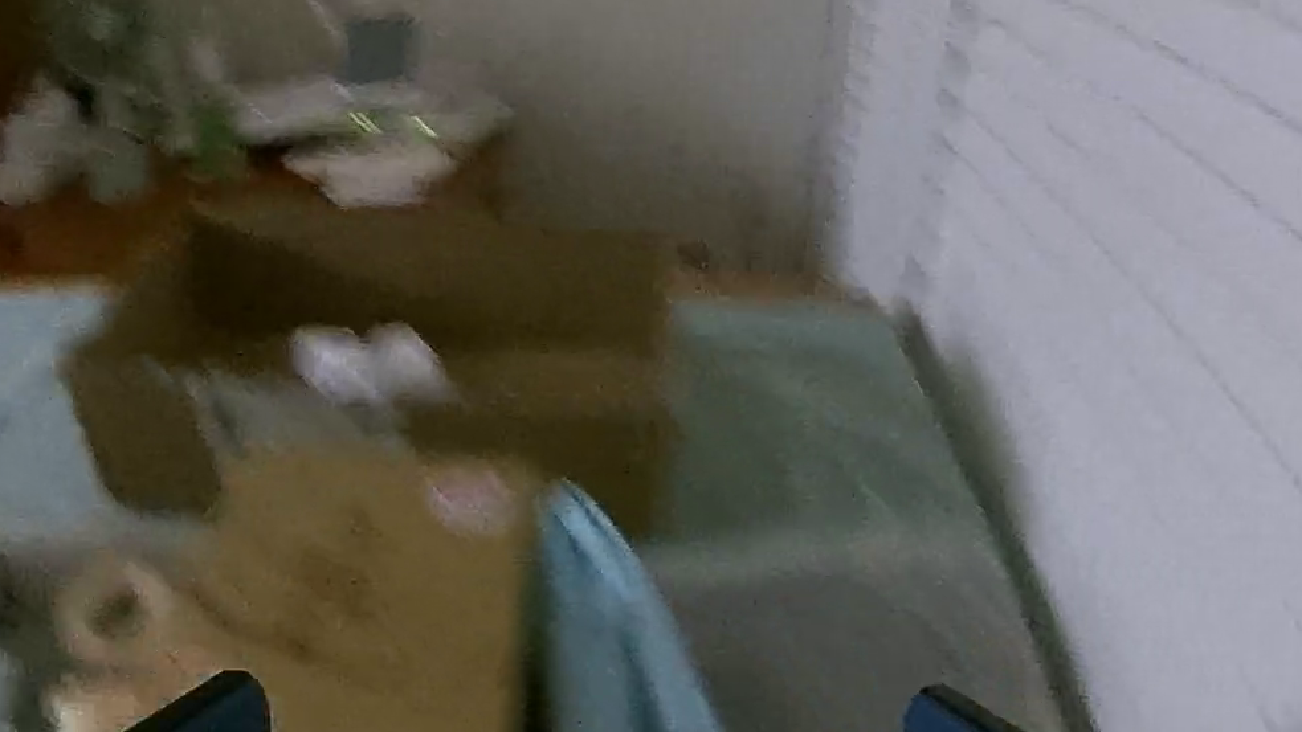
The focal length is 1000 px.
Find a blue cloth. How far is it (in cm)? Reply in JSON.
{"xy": [635, 724], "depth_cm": 24.2}
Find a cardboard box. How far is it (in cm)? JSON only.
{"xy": [546, 331], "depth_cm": 44.8}
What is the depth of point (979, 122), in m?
0.45
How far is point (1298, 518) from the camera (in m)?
0.20
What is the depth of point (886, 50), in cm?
75.5
